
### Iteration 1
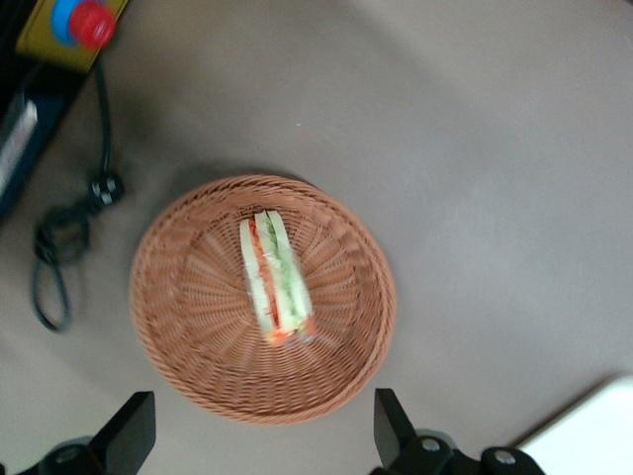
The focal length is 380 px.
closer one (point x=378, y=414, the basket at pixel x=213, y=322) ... Point x=378, y=414

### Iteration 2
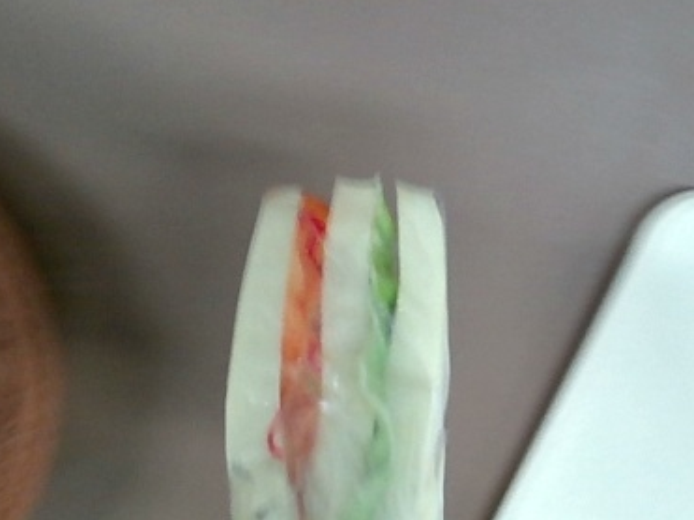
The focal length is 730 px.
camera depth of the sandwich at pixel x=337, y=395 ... 147 mm

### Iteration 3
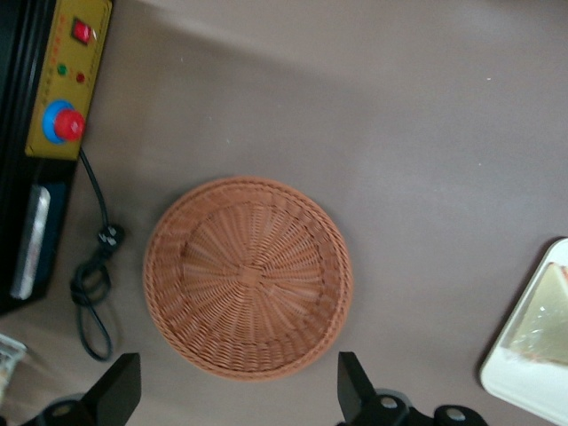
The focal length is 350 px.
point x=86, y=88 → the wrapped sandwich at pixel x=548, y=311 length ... 751 mm
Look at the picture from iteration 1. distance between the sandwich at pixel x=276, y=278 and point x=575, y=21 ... 400 mm
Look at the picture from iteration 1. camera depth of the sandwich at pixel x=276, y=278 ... 372 mm
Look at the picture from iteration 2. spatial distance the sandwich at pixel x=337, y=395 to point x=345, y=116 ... 244 mm
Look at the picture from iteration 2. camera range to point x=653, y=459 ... 390 mm
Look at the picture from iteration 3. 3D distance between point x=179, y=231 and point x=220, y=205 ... 70 mm
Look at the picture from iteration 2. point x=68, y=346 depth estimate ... 414 mm
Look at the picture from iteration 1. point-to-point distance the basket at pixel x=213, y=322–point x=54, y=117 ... 283 mm
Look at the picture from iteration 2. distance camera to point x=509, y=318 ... 384 mm
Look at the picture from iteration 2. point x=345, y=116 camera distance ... 370 mm
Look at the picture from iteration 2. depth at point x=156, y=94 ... 377 mm
